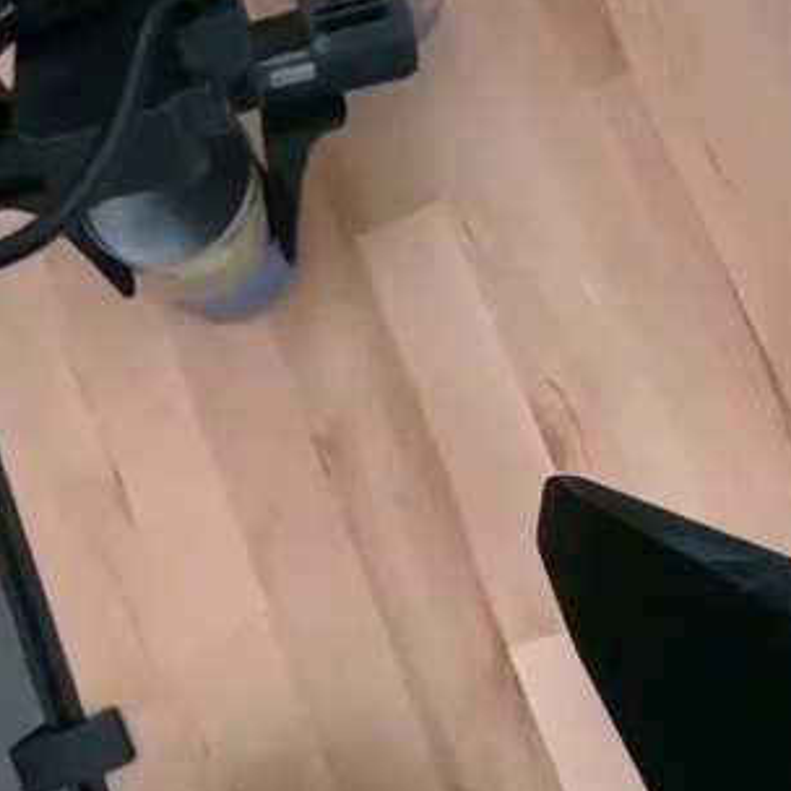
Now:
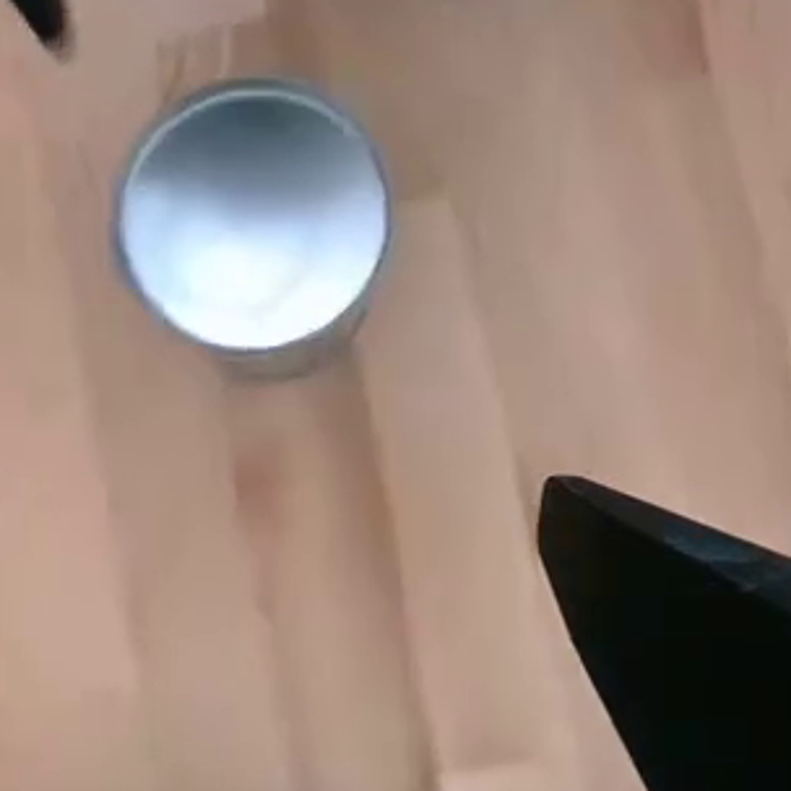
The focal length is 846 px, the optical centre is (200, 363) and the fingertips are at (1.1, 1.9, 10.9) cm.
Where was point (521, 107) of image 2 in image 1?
[487, 125]
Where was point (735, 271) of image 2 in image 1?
[675, 221]
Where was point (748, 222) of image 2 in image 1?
[679, 181]
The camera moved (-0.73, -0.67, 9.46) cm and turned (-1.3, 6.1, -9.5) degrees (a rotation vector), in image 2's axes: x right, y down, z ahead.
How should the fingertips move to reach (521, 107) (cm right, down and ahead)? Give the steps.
Same point in image 1: (487, 125)
Lens distortion: small
Without the rotation = (487, 125) rotated by (1.3, -6.1, 9.5) degrees = (427, 154)
Shift in x = 427 − 521 = -94 px
Pixels from centre = 427 − 200 = 227 px
Depth = (focal length × move right − pixels from centre × move ahead) / shift = (846 × (-0.73) − 227 × 9.46) / (-94) = (-617.58 − 2147.42) / (-94) = -2765 / (-94) = 29.4 cm
Right of the camera = (x − centre x) × depth / focal length = (521 − 200) × 29.4 / 846 = 11.2 cm
Down from the camera = (y − centre y) × depth / focal length = (107 − 363) × 29.4 / 846 = -8.9 cm
From the fingertips = (right, down, depth) − fingertips = (11.2, -8.9, 29.4) − (1.1, 1.9, 10.9) = (10.1, -10.8, 18.5) cm
Between the fingers? no
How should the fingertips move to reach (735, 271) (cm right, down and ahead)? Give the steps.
Same point in image 1: (675, 221)
Lens distortion: small
Without the rotation = (675, 221) rotated by (1.3, -6.1, 9.5) degrees = (582, 279)
Shift in x = 582 − 735 = -153 px
Pixels from centre = 582 − 200 = 382 px
Depth = (focal length × move right − pixels from centre × move ahead) / shift = (846 × (-0.73) − 382 × 9.46) / (-153) = (-617.58 − 3613.72) / (-153) = -4231.3 / (-153) = 27.7 cm
Right of the camera = (x − centre x) × depth / focal length = (735 − 200) × 27.7 / 846 = 17.5 cm
Down from the camera = (y − centre y) × depth / focal length = (271 − 363) × 27.7 / 846 = -3.0 cm
From the fingertips = (right, down, depth) − fingertips = (17.5, -3.0, 27.7) − (1.1, 1.9, 10.9) = (16.4, -4.9, 16.8) cm
Between the fingers? no
